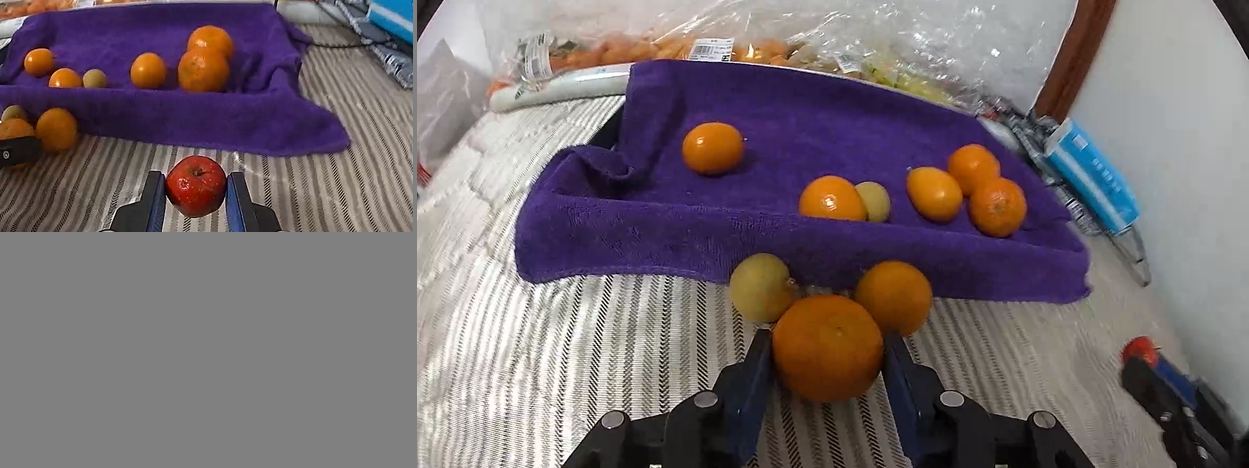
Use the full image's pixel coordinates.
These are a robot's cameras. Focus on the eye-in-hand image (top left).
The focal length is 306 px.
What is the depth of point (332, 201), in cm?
16.6
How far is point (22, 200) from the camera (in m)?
0.183
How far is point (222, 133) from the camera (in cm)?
20.6
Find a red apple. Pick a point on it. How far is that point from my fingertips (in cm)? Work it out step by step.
Where the fingertips would meet: at (198, 187), depth ≈ 12.9 cm
Red apple: at (196, 185), depth ≈ 10.9 cm
Ahead = object depth − fingertip depth = 10.9 − 12.9 = -2.0 cm
Right of the fingertips ≈ -0.1 cm
Down from the fingertips ≈ -0.6 cm
Distance = √(ahead² + right² + down²) = √((-2.0)² + (-0.1)² + (-0.6)²) = 2.1 cm
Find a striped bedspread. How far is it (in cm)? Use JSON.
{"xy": [412, 187], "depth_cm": 16.2}
